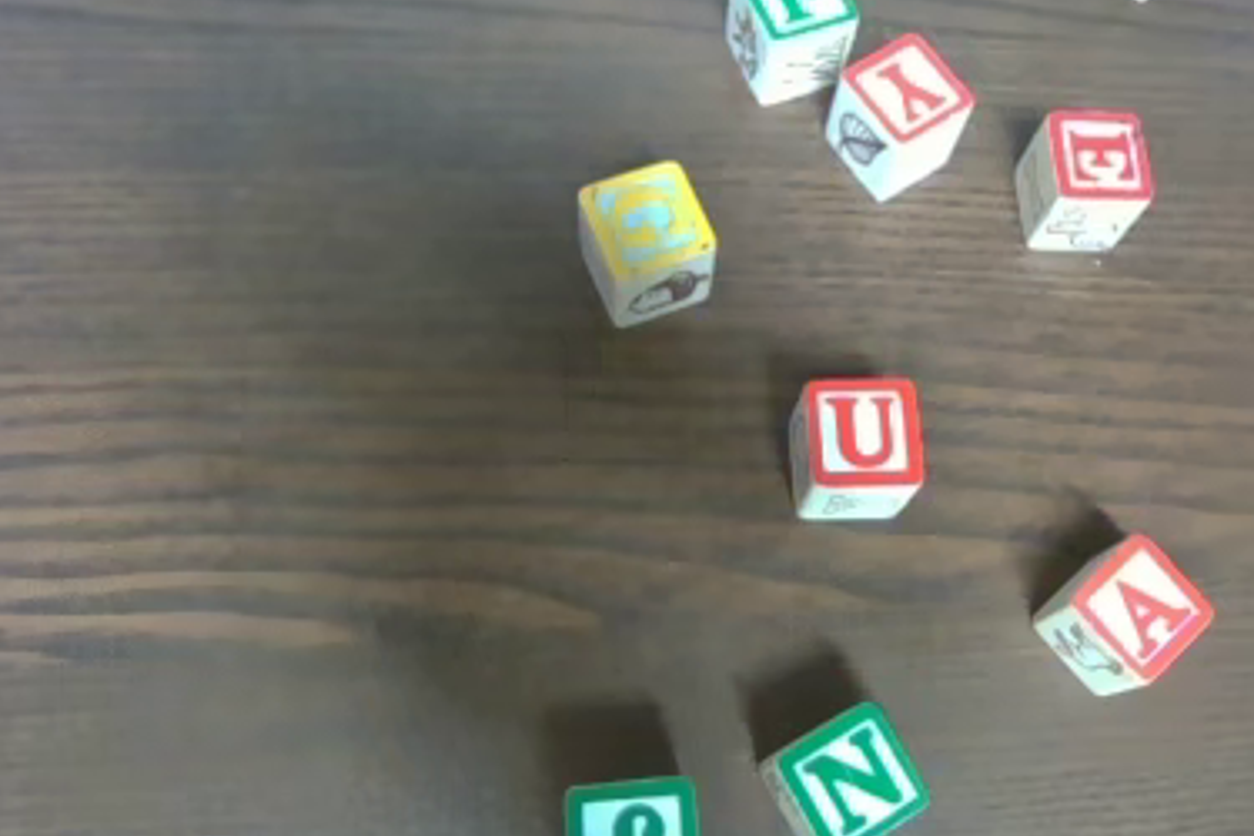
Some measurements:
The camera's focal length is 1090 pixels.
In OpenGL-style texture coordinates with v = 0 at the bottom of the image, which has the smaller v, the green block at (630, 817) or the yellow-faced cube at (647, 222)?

the green block

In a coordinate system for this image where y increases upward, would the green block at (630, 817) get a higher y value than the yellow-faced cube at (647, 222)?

no

